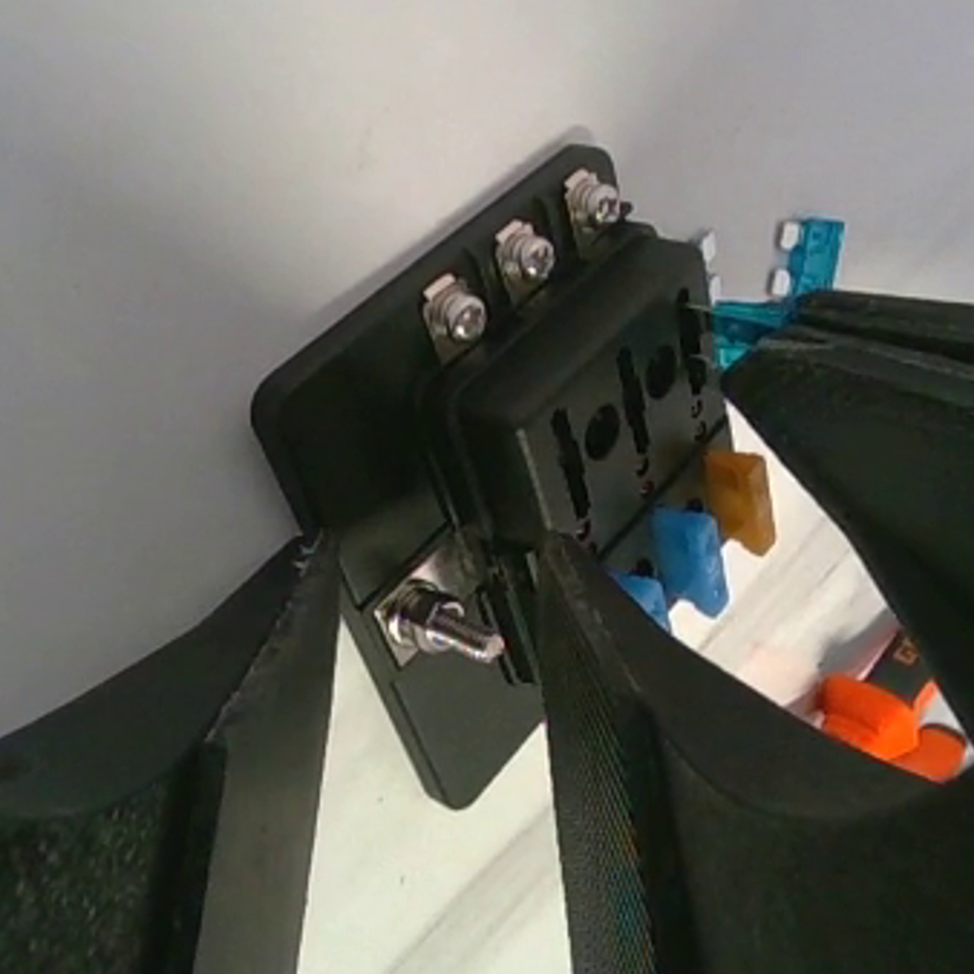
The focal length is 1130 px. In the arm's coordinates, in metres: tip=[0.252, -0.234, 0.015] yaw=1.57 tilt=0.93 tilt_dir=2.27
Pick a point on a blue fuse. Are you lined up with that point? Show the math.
Blue fuse: pixel (687, 537)
Spot straight below the gripper: (386, 547)
Offset right in the image ≈ 0.040 m
Offset up in the image ≈ -0.005 m
Image right, in the arm's axes = (cos(yaw), sin(yaw)) = (cos(1.57), sin(1.57)) = (0.001, 1.000)
Image up, in the arm's axes = (-sin(yaw), cos(yaw)) = (-1.000, 0.001)
Move = offset right × image right + offset up × image up = 0.040 × (0.001, 1.000) + (-0.005) × (-1.000, 0.001) = (0.005, 0.040) m
New position = tip + move = (0.252, -0.234) + (0.005, 0.040) = (0.257, -0.194) m
Distance to move = √(0.005² + 0.040²) = 0.040 m
Lined up (within 0.02 m)? 0.040 ≥ 0.02, so no
